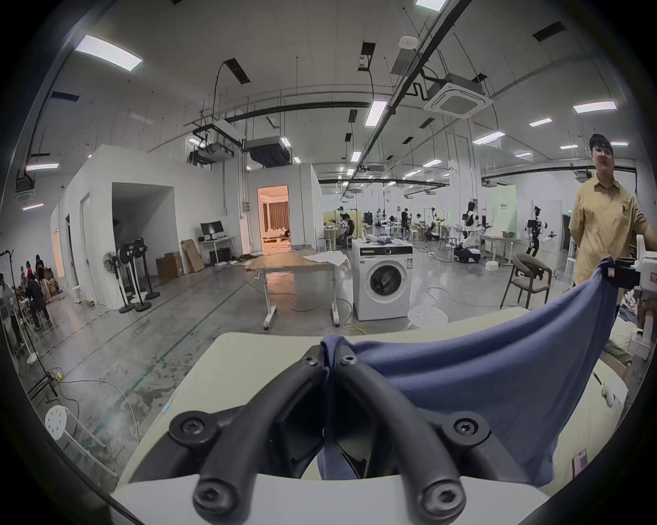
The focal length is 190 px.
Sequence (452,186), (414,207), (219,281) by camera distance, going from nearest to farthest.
(219,281)
(452,186)
(414,207)

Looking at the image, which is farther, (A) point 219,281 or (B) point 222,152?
(B) point 222,152

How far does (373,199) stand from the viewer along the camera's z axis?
7482 mm

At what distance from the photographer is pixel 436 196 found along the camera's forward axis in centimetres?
728.8

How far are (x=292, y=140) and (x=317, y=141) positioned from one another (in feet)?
3.87

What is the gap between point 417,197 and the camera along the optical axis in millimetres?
7387

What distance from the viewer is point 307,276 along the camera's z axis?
3879 mm

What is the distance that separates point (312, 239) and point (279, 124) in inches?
195.12

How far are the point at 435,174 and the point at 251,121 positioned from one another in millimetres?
7765

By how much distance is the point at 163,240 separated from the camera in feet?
12.68

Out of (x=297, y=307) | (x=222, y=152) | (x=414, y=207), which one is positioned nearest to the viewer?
(x=297, y=307)

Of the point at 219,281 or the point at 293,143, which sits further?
the point at 293,143

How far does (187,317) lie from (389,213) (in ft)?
24.81

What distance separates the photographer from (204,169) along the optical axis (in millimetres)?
4715

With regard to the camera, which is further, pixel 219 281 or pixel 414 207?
pixel 414 207

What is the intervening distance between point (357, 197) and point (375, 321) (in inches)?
250.15

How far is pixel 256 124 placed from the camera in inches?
231.04

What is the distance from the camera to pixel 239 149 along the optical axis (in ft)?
17.18

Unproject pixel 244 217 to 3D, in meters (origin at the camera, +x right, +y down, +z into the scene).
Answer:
(-2.848, -1.522, 6.010)

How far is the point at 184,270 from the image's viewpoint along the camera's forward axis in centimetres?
409.6

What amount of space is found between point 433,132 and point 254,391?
9.69 meters

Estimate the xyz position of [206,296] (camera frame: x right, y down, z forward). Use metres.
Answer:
(-2.085, 0.562, 2.844)

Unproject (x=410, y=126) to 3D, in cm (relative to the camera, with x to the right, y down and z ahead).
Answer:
(346.2, -585.6, 647.2)
